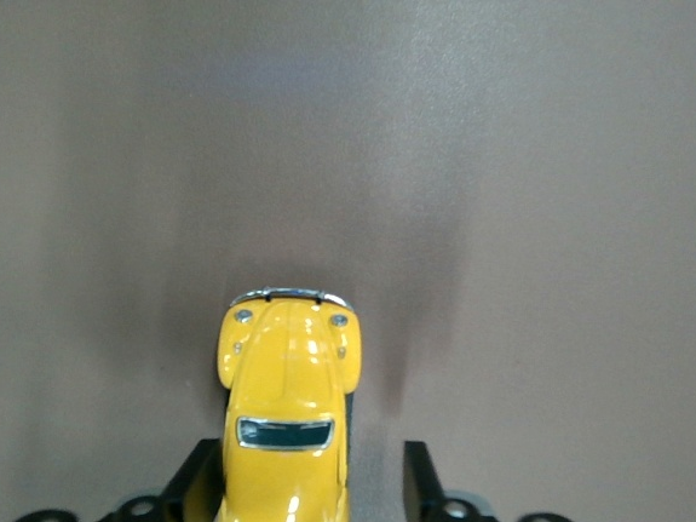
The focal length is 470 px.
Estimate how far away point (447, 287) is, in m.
0.171
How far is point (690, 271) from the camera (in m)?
0.178
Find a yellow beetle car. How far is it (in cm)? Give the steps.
Location: (289, 342)
Endpoints: (224, 434), (349, 434)
Apparent size = 349 − 224 = 125 px
Actual size ≈ 3.7 cm
Depth = focal length × actual size / apparent size = 470 × 3.7 / 125 = 13.9 cm
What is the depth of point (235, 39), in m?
0.153
